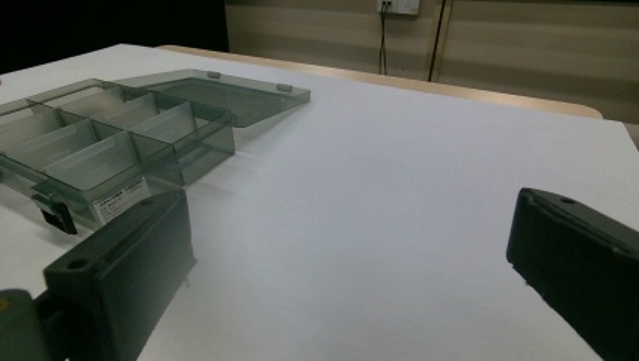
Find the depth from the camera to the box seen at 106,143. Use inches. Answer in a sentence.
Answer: Along the camera's viewing axis, the box seen at 106,143 is 9.3 in out.
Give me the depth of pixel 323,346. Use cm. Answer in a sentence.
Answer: The z-distance from the camera to pixel 323,346 is 15.6 cm.
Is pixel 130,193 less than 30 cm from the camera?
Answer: yes
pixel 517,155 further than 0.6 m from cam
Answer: no
